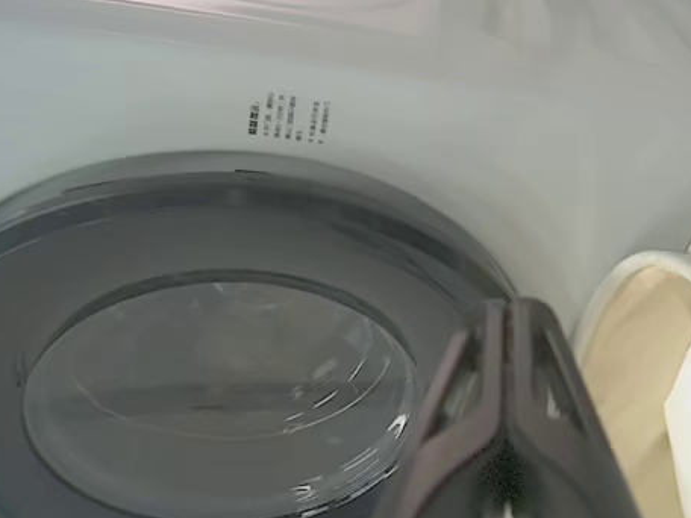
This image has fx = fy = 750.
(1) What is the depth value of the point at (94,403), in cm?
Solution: Approximately 63 cm
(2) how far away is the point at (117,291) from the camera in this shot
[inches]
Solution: Approximately 21 in
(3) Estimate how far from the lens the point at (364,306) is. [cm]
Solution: Approximately 54 cm
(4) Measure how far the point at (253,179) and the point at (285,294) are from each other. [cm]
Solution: Approximately 11 cm
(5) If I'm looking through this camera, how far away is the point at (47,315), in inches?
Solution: Approximately 21 in
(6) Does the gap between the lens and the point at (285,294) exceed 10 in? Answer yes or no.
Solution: Yes
